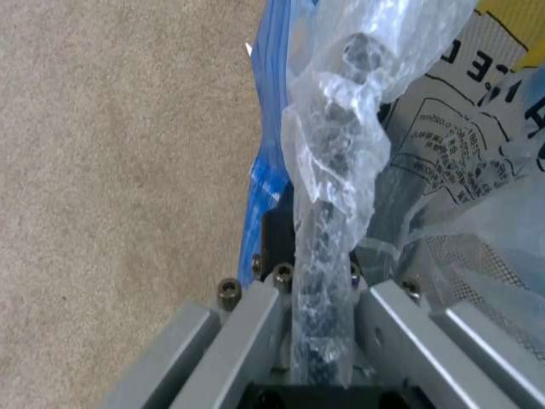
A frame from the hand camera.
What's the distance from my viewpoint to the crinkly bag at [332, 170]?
Approximately 86mm.
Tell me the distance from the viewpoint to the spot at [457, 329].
Approximately 79mm.
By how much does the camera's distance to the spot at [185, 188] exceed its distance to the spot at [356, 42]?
Approximately 274mm.
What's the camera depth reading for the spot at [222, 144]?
Approximately 358mm.
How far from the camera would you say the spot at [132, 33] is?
Approximately 361mm.
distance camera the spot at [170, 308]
Approximately 362mm.
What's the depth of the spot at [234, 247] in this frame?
Approximately 361mm.
